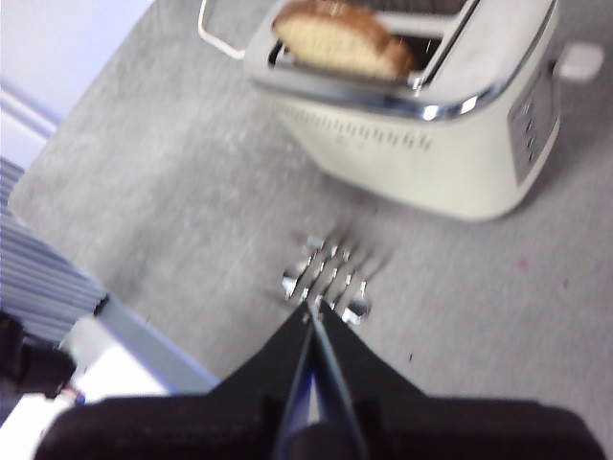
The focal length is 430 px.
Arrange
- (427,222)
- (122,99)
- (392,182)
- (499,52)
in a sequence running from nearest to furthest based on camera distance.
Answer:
1. (499,52)
2. (392,182)
3. (427,222)
4. (122,99)

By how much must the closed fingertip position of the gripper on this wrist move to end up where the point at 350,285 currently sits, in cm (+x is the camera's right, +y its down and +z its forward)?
(3.7, 3.0, 33.0)

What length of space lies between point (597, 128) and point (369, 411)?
450mm

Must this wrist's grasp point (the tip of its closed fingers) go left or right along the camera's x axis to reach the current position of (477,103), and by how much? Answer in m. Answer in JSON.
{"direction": "right", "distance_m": 0.102}

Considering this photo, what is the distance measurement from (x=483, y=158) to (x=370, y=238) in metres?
0.173

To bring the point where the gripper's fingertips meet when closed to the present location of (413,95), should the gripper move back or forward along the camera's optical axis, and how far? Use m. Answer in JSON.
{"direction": "forward", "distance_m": 0.169}

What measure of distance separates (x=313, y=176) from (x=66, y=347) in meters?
0.426

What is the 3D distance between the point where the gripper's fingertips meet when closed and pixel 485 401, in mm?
69

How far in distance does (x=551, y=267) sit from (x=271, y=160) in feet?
1.176

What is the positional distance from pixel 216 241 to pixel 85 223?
0.283 m

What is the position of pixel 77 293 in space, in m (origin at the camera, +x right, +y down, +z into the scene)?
(-0.846, 0.233, 1.549)

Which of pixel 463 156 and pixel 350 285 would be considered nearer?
pixel 463 156

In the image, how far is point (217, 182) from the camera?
0.612 metres

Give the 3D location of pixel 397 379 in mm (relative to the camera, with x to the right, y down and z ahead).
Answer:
(17, 30, 86)

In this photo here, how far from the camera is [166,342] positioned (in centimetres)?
53.0

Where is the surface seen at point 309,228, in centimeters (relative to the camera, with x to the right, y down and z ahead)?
(-0.5, 0.0, 50.7)

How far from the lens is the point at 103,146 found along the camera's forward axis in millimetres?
782

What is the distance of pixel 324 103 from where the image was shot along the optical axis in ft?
1.119

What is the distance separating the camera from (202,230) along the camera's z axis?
583 millimetres

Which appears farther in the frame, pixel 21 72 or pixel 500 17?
pixel 21 72

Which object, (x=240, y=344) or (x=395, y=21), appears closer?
(x=395, y=21)

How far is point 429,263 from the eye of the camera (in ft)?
1.401

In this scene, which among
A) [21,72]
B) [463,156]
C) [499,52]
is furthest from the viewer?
[21,72]

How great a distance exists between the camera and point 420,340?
0.399 metres

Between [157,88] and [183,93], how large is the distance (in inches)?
3.00

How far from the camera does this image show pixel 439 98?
0.282 m

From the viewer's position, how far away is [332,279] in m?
0.465
